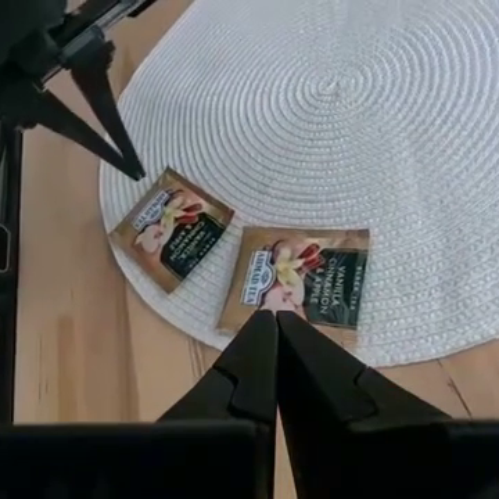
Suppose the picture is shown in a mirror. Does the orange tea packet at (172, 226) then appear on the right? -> yes
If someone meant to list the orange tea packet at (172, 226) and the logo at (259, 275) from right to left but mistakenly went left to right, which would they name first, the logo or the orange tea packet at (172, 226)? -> the orange tea packet
